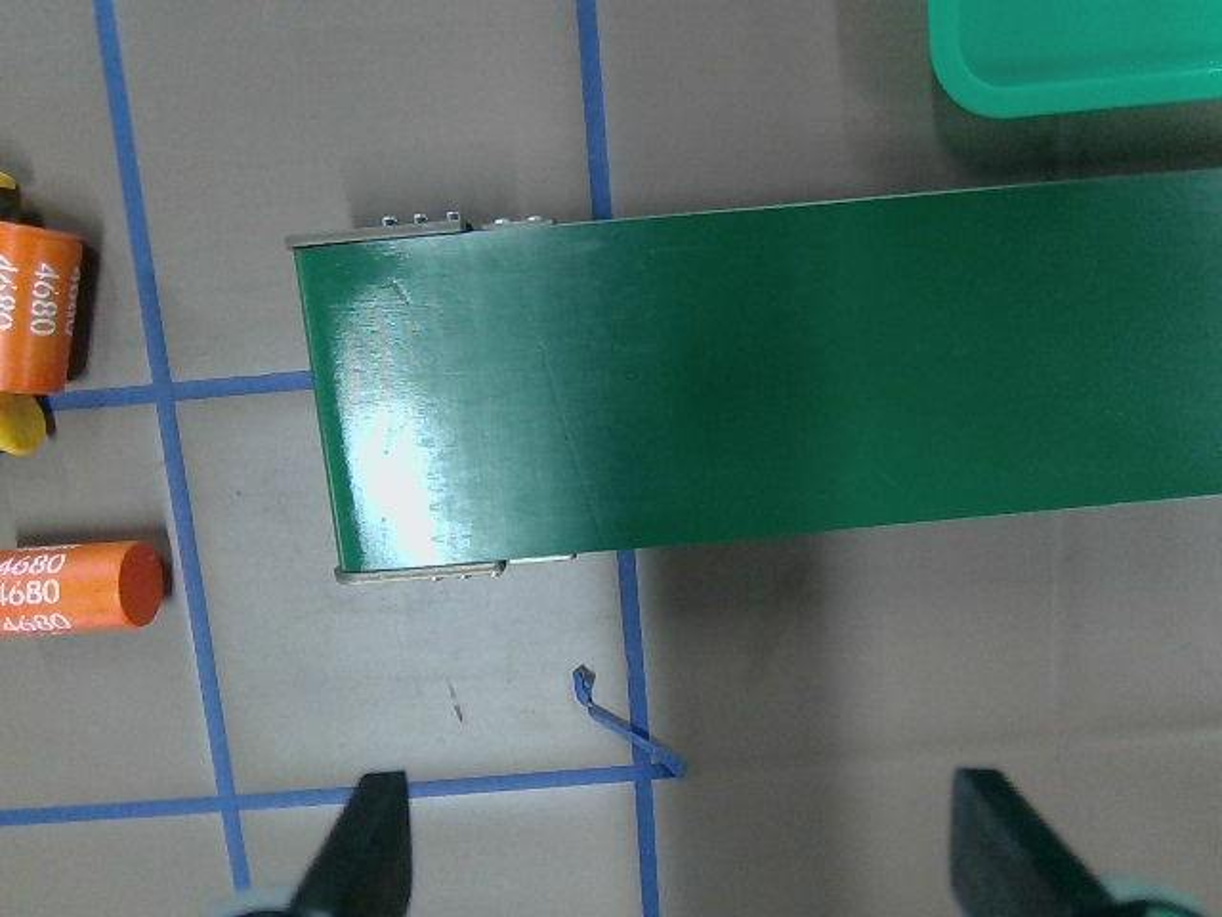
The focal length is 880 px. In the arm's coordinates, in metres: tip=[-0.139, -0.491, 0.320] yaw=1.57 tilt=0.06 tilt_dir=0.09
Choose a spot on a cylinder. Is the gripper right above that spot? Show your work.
Cylinder: at (65, 587)
Where the gripper would land: (639, 493)
Gap right in the picture ≈ -0.290 m
Gap up in the picture ≈ -0.050 m
Picture right, in the arm's axes = (cos(yaw), sin(yaw)) = (cos(1.57), sin(1.57)) = (0.001, 1.000)
Picture up, in the arm's axes = (-sin(yaw), cos(yaw)) = (-1.000, 0.001)
Move = gap right · picture right + gap up · picture up = -0.290 · (0.001, 1.000) + (-0.050) · (-1.000, 0.001) = (0.050, -0.290) m
New position = tip + move = (-0.139, -0.491) + (0.050, -0.290) = (-0.089, -0.781) m
Length of the move = √(0.050² + (-0.290)²) = 0.294 m
Lined up (within 0.02 m)? 0.294 ≥ 0.02, so no
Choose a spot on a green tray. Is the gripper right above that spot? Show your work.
Green tray: at (1012, 58)
Where the gripper would land: (639, 493)
Gap right in the picture ≈ 0.194 m
Gap up in the picture ≈ 0.208 m
Picture right, in the arm's axes = (cos(yaw), sin(yaw)) = (cos(1.57), sin(1.57)) = (0.001, 1.000)
Picture up, in the arm's axes = (-sin(yaw), cos(yaw)) = (-1.000, 0.001)
Move = gap right · picture right + gap up · picture up = 0.194 · (0.001, 1.000) + 0.208 · (-1.000, 0.001) = (-0.208, 0.194) m
New position = tip + move = (-0.139, -0.491) + (-0.208, 0.194) = (-0.347, -0.297) m
Length of the move = √((-0.208)² + 0.194²) = 0.284 m
Lined up (within 0.02 m)? 0.284 ≥ 0.02, so no
